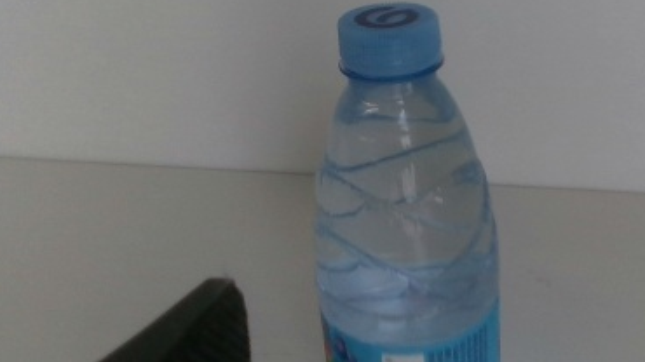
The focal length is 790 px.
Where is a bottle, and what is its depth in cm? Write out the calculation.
Location: (403, 279)
Opposite edges: (316, 219), (494, 219)
Apparent span = 494 − 316 = 178 px
Actual span ≈ 6.2 cm
Depth = focal length × actual span / apparent span = 790 × 6.2 / 178 = 27.5 cm
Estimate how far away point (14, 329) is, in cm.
36.9
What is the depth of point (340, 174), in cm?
25.4
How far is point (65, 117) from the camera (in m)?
0.49
